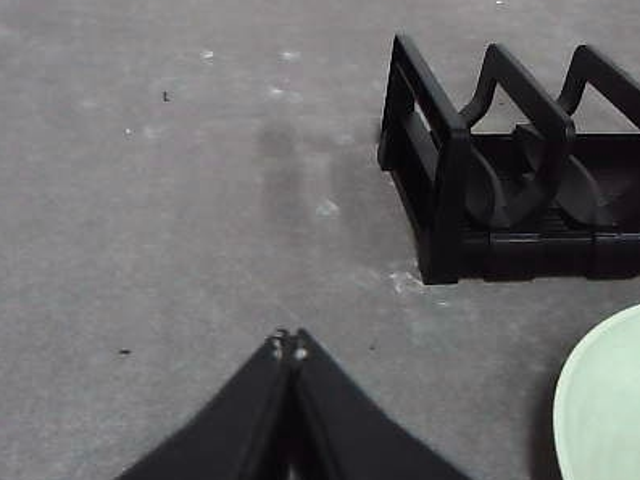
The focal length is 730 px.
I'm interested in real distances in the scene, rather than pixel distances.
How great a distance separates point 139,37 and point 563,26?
1.232ft

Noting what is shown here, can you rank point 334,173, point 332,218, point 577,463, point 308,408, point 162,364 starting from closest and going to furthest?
point 308,408
point 577,463
point 162,364
point 332,218
point 334,173

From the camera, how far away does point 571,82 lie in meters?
0.415

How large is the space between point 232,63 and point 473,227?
27.2 centimetres

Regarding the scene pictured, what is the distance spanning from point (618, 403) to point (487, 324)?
66 millimetres

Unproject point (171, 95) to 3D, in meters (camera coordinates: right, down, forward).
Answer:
(-0.101, -0.099, 0.493)

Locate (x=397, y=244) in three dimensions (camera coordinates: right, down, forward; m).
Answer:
(0.039, 0.002, 0.371)

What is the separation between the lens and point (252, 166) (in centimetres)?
42.3

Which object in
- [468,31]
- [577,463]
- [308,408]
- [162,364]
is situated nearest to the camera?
[308,408]

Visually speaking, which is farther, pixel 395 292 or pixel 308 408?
pixel 395 292

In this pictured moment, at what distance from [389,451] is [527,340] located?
245 millimetres

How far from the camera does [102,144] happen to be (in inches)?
16.99

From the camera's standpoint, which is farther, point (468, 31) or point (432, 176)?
point (468, 31)

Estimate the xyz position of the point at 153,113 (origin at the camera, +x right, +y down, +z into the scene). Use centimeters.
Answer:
(-10.8, -8.3, 47.0)

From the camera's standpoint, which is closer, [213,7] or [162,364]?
[162,364]

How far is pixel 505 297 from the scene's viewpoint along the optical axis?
1.122 feet

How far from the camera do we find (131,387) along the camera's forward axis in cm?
28.1

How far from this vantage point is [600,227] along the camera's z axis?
0.349 meters

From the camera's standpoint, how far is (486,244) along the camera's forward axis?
343 millimetres

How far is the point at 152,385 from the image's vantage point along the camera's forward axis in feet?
0.927

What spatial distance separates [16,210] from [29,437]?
149 millimetres

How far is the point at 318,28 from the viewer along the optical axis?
62.2cm

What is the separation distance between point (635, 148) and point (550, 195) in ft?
0.457
